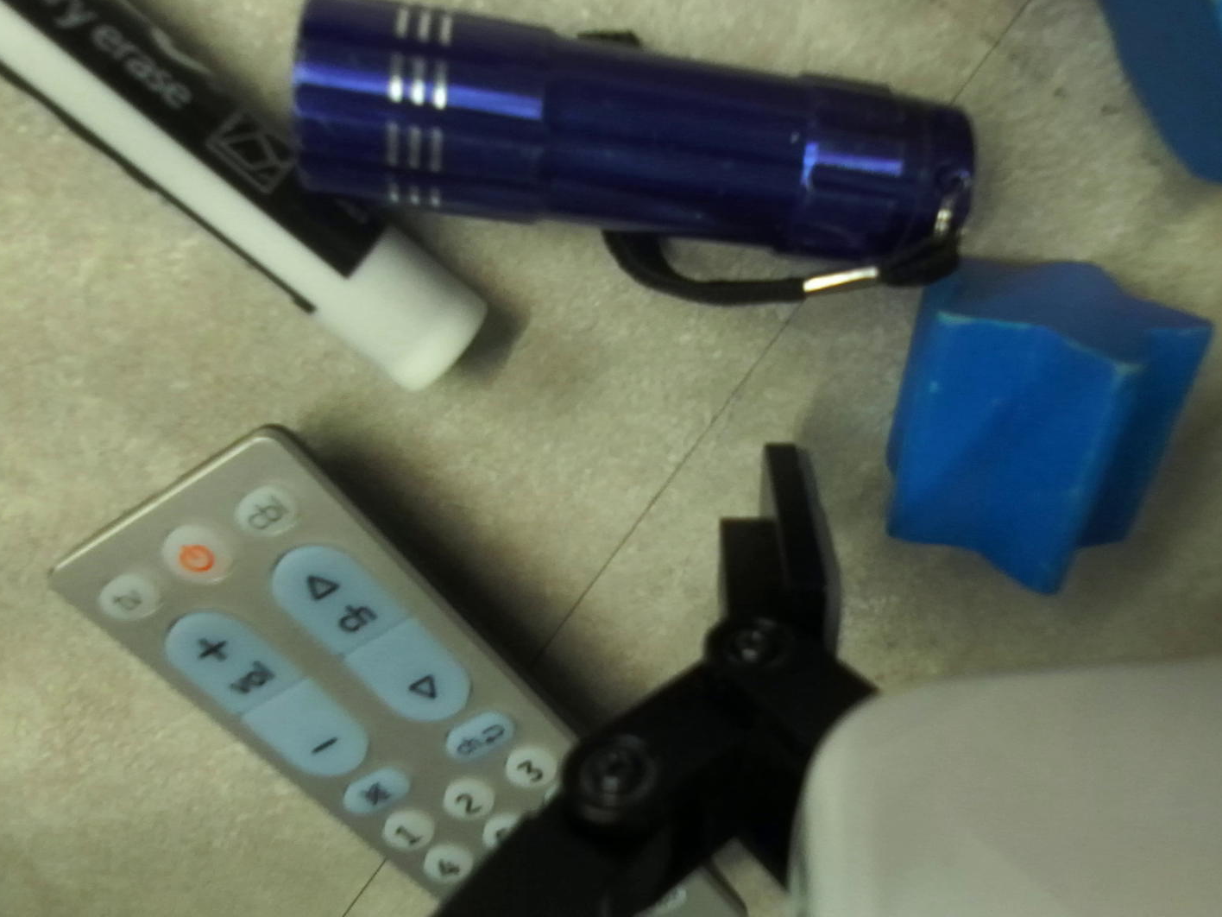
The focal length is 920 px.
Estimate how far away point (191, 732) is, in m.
0.192
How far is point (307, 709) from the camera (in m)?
0.162
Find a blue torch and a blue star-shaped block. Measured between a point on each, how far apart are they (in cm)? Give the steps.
Blue torch: at (683, 148), depth ≈ 11.7 cm
Blue star-shaped block: at (1019, 418), depth ≈ 13.2 cm
Gap across the image ≈ 5.9 cm
Depth gap = 13.2 - 11.7 = 1.5 cm
Total distance = √(gap across the image² + depth gap²) = √(5.9² + 1.5²) = 6.1 cm
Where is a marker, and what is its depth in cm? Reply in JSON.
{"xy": [209, 148], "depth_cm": 11.7}
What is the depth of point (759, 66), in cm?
13.5
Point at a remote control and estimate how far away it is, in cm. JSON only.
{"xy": [346, 625], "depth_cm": 15.4}
